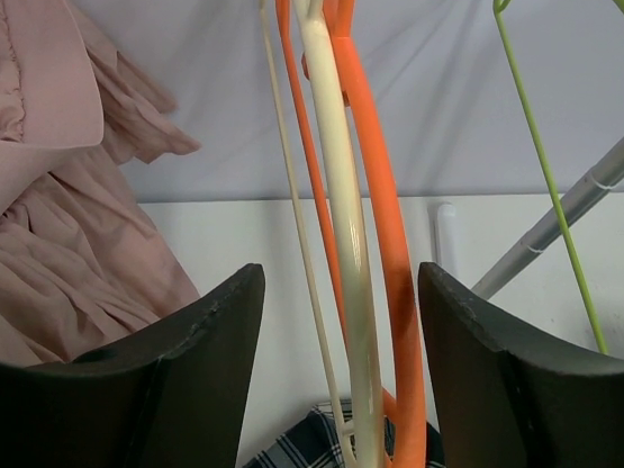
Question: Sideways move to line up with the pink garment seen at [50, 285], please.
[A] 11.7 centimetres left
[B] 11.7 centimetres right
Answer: [A]

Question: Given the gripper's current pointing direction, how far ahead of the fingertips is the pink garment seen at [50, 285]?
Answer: 0.8 centimetres

